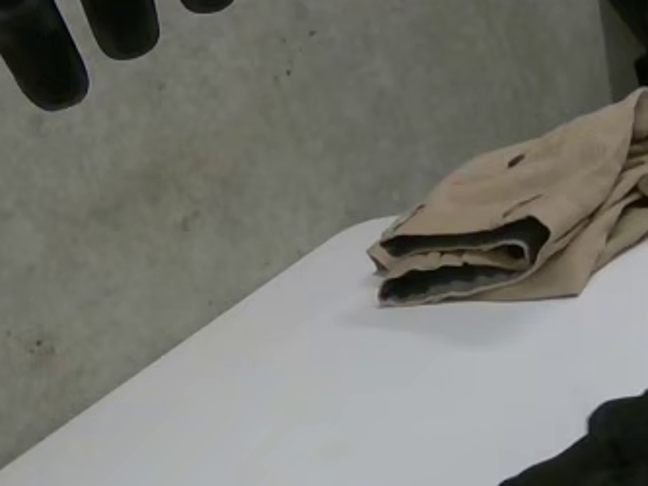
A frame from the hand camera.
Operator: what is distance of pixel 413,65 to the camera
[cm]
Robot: That's 114.2 centimetres.
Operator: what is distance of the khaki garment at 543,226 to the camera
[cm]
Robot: That's 53.3 centimetres.
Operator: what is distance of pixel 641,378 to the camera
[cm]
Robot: That's 40.8 centimetres.
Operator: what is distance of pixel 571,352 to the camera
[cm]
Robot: That's 46.1 centimetres.
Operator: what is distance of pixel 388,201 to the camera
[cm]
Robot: That's 107.0 centimetres.
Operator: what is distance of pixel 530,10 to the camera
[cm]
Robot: That's 141.0 centimetres.
